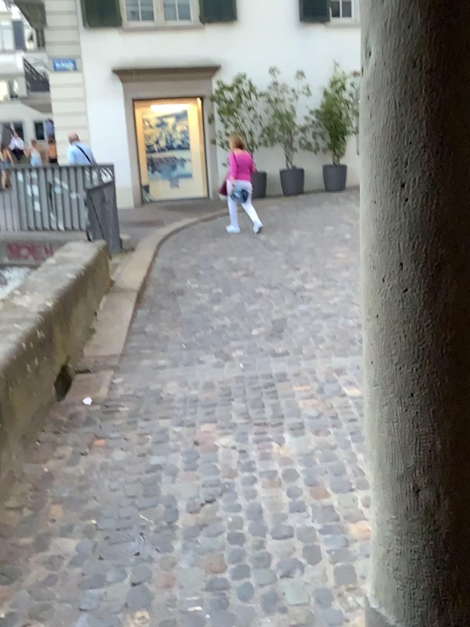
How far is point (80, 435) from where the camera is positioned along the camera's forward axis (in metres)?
3.98

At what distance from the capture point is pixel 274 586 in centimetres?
247

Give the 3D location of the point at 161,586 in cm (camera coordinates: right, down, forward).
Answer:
(-26, 94, 253)

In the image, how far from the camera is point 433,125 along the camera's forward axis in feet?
4.23

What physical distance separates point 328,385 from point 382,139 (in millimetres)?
3065

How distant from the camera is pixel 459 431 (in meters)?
1.40

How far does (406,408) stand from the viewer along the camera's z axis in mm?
1452

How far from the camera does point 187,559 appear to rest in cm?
268

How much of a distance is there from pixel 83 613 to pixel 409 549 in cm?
135

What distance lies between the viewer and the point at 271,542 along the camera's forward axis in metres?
2.74

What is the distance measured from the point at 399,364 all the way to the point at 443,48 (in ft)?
2.00

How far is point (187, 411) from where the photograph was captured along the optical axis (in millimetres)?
4187

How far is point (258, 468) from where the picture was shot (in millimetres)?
3372

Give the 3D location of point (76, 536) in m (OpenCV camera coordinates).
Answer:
(-0.63, 0.89, 2.93)

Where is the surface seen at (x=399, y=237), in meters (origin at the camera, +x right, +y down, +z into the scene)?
(0.32, -0.15, 1.38)

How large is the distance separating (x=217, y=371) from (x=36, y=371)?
118cm
